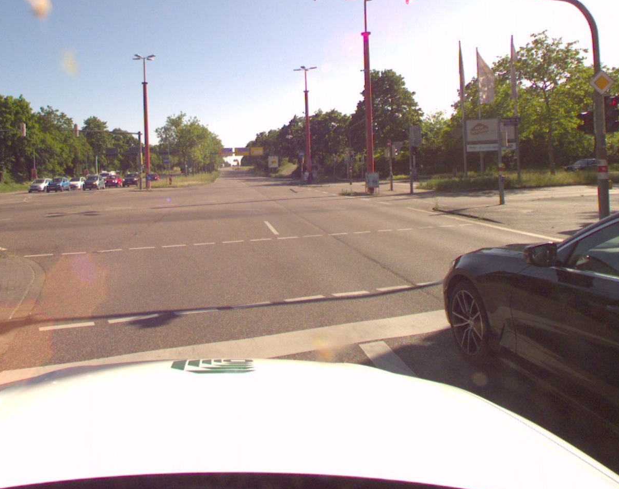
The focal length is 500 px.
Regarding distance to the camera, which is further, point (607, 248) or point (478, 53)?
point (478, 53)

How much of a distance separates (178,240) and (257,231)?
7.88 ft

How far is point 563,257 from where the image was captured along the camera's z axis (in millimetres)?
3431

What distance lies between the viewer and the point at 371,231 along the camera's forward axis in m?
13.1

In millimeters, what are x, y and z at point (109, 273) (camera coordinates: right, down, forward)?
(-3195, 495, 7646)

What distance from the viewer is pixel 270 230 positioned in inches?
519

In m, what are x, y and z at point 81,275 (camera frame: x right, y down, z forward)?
(-3.52, 0.52, 7.33)

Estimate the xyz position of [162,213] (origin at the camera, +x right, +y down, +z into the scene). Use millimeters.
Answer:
(-5577, -1111, 18334)

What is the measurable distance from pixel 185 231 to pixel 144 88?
36.6 meters

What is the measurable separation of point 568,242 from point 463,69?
118ft

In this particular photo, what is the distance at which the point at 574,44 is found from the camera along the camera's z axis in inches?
1503

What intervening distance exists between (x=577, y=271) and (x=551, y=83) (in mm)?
41364

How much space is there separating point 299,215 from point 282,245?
697 centimetres

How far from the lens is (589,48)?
37.7m

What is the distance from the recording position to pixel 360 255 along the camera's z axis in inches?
379

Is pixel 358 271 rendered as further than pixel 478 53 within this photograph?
No

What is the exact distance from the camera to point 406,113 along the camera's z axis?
6601 centimetres

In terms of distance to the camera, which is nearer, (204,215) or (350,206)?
(204,215)

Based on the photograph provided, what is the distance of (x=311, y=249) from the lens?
404 inches

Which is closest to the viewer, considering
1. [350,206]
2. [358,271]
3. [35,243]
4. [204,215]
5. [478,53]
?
[358,271]

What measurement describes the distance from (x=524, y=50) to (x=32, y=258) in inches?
1580

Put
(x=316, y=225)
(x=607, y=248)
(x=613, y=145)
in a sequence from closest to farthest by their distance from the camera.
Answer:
(x=607, y=248) < (x=316, y=225) < (x=613, y=145)

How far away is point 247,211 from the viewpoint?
18.8 metres
